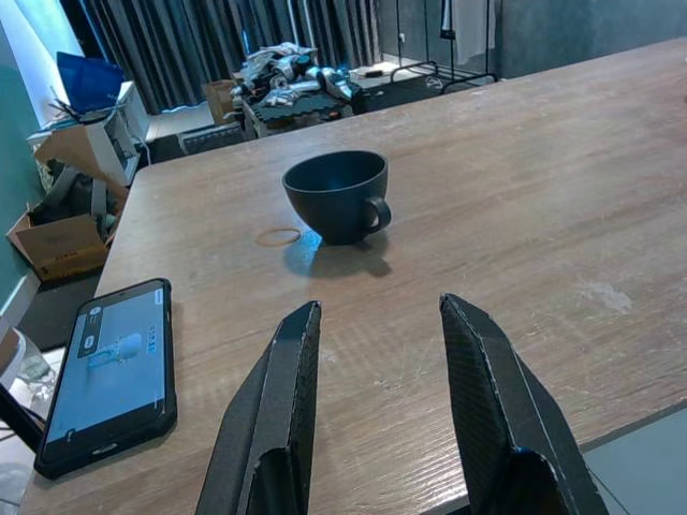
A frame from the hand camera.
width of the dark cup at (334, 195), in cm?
8.7 cm

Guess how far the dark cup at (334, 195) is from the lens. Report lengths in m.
It's 0.352 m away.

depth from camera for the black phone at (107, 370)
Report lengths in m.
The black phone at (107, 370) sits about 0.288 m away.

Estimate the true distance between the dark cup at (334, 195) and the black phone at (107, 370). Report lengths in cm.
Just about 20.5 cm.

